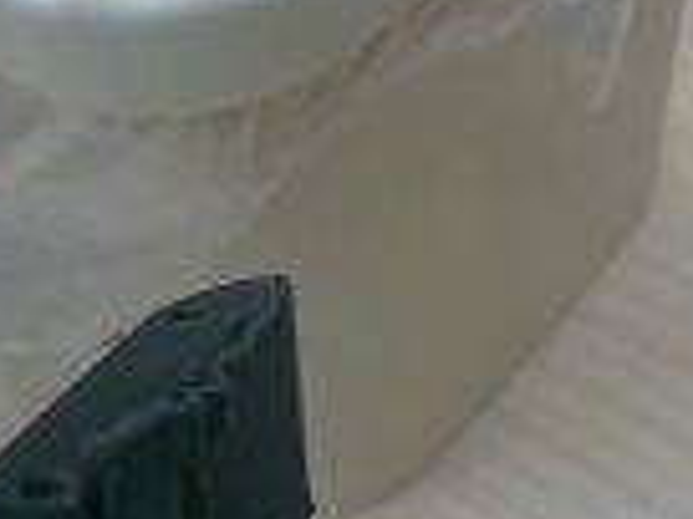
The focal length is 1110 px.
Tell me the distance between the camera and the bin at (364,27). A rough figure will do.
It's 15 centimetres away.

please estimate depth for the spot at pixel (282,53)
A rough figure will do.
14 centimetres from the camera.

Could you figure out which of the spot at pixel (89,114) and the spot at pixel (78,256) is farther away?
Farther: the spot at pixel (78,256)

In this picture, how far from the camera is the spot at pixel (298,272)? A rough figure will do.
Somewhere near 18 centimetres.

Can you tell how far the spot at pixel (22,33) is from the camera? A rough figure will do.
Roughly 14 centimetres.

